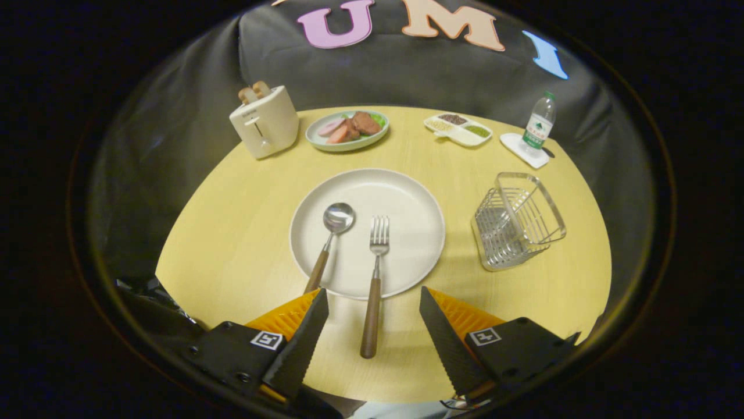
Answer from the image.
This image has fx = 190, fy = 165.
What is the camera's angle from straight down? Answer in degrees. 35
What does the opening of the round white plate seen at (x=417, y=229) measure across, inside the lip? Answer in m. 0.199
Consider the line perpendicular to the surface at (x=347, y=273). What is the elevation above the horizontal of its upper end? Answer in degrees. 87
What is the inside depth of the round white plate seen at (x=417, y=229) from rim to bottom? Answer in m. 0.024
